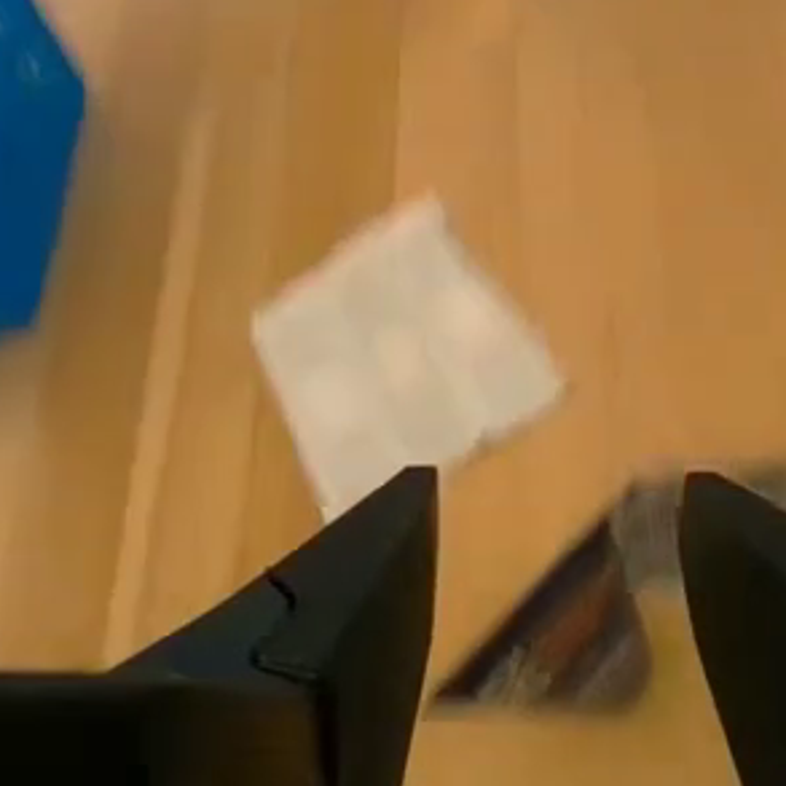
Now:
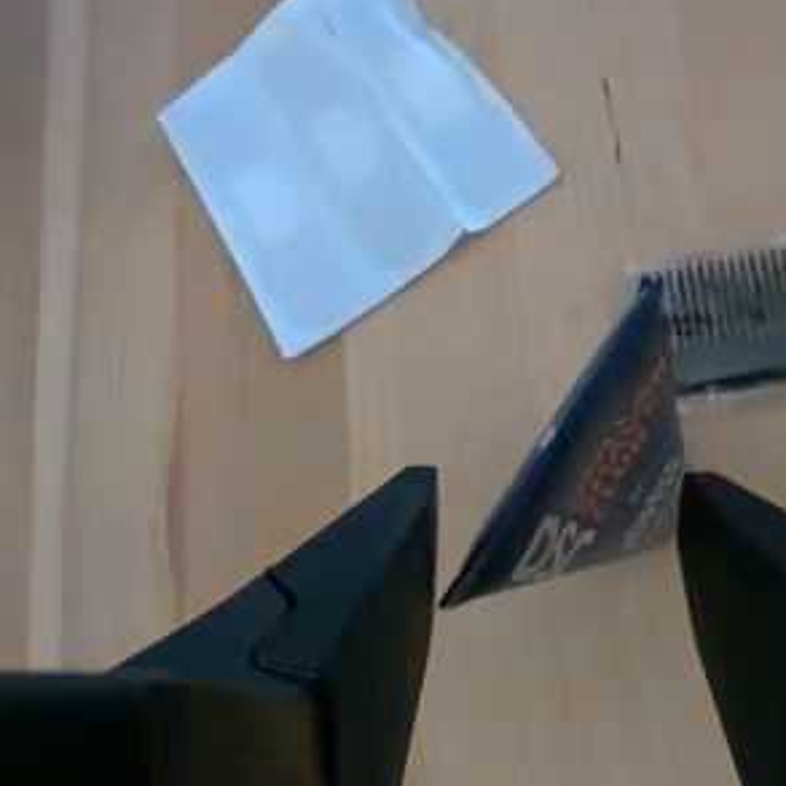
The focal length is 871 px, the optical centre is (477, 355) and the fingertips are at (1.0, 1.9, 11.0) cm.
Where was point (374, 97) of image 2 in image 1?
[421, 321]
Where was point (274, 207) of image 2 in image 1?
[336, 401]
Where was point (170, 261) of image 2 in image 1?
[246, 439]
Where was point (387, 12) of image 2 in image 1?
[441, 253]
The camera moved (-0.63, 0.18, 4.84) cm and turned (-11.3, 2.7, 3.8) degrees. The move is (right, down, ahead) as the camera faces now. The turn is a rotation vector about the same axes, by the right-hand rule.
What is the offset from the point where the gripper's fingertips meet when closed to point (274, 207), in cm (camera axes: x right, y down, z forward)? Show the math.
Match in image 1: (336, 401)
Lens distortion: small
Corrected for the turn = (336, 401) rotated by (11.3, -2.7, -3.8) degrees = (290, 239)
Parallax in y = 239 - 207 = 32 px
Pixels from centre = 239 - 355 = -116 px
Depth = (focal length · move down - pixels from centre · move ahead) / parallax = (871 · 0.18 - (-116) · 4.84) / 32 = (156.78 - (-561.44)) / 32 = 718.22 / 32 = 22.4 cm
Right of the camera = (x - centre x) · depth / focal length = (274 - 477) · 22.4 / 871 = -5.2 cm
Down from the camera = (y - centre y) · depth / focal length = (207 - 355) · 22.4 / 871 = -3.8 cm
From the fingertips = (right, down, depth) - fingertips = (-5.2, -3.8, 22.4) - (1.0, 1.9, 11.0) = (-6.2, -5.7, 11.4) cm
Is that point where the fingertips would close? no
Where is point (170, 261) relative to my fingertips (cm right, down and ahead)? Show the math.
Match in image 1: (246, 439)
Lens distortion: small
Corrected for the turn = (246, 439) rotated by (11.3, -2.7, -3.8) degrees = (202, 283)
Parallax in x = 202 - 170 = 32 px
Pixels from centre = 202 - 477 = -275 px
Depth = (focal length · move right - pixels from centre · move ahead) / parallax = (871 · (-0.63) - (-275) · 4.84) / 32 = (-548.73 - (-1331)) / 32 = 782.27 / 32 = 24.4 cm
Right of the camera = (x - centre x) · depth / focal length = (170 - 477) · 24.4 / 871 = -8.6 cm
Down from the camera = (y - centre y) · depth / focal length = (261 - 355) · 24.4 / 871 = -2.6 cm
From the fingertips = (right, down, depth) - fingertips = (-8.6, -2.6, 24.4) - (1.0, 1.9, 11.0) = (-9.6, -4.5, 13.4) cm
Is that point where the fingertips would close? no
